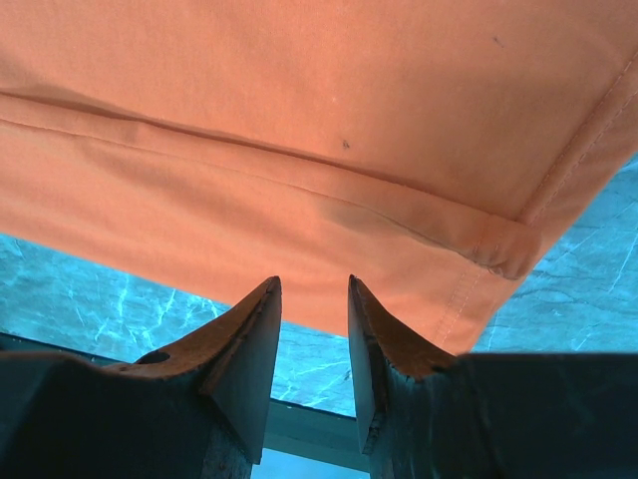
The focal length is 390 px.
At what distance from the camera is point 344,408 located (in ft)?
1.024

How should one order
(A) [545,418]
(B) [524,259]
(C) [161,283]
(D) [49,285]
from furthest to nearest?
(D) [49,285], (C) [161,283], (B) [524,259], (A) [545,418]

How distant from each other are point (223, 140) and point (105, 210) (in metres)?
0.090

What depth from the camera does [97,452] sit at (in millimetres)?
41

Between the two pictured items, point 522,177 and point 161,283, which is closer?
point 522,177

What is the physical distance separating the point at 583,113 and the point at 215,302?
0.681 ft

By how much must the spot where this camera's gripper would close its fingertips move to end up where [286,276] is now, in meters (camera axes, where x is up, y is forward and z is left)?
(-0.003, 0.060, 0.016)

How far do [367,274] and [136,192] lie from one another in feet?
0.391

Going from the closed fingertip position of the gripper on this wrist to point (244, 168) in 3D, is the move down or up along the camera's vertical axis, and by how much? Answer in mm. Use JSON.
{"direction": "up", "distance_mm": 47}

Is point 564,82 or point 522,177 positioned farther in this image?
point 522,177

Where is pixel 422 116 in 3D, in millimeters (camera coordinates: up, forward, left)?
(41, 133, -32)

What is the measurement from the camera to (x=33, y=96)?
0.160 m

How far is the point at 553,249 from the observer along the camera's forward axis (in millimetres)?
161

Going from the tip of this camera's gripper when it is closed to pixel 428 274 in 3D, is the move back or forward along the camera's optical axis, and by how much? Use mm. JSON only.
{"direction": "forward", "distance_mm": 35}

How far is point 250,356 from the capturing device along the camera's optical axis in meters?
0.099

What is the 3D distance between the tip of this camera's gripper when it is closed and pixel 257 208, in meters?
0.051

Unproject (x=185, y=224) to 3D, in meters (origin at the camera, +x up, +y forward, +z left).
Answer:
(0.007, 0.197, 0.071)

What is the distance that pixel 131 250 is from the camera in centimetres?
22.3

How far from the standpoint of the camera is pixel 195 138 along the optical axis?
158mm

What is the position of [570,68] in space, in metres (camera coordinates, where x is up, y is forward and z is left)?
(0.050, 0.114, -0.072)

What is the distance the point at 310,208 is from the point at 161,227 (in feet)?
0.279

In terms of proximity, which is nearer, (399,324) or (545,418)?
(545,418)

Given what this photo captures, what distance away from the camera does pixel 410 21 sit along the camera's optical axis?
0.372 feet

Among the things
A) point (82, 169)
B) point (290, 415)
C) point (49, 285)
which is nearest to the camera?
point (82, 169)

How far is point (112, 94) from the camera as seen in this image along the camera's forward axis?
0.151 meters

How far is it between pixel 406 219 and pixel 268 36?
0.266 ft

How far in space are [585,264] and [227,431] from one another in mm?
156
